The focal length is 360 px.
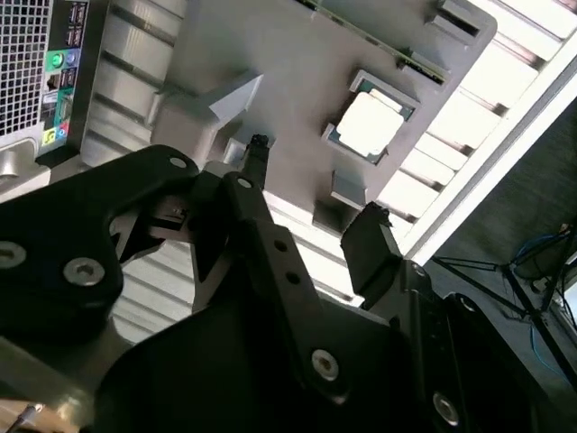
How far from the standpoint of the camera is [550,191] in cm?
115.0

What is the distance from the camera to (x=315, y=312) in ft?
0.24

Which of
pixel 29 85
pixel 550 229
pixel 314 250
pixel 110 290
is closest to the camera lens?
pixel 110 290

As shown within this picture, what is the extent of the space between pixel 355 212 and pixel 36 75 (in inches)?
10.73

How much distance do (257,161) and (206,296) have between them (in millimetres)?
58

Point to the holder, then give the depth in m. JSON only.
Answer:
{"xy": [298, 72], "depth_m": 0.292}

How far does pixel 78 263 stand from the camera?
0.06 meters

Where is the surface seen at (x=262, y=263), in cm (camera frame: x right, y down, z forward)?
(-0.5, 1.1, 8.0)

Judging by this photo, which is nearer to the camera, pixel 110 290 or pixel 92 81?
pixel 110 290

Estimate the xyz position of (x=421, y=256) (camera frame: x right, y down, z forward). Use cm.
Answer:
(13.8, 4.3, 36.5)

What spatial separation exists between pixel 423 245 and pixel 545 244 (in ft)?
3.45

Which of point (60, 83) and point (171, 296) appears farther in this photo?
point (171, 296)

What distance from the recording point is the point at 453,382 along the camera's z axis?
73 mm

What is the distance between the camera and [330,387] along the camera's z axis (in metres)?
0.06

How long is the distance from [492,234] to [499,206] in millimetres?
112

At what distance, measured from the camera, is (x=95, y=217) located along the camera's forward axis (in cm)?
7.4

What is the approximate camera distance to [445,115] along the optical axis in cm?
29.7

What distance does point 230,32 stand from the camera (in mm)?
286
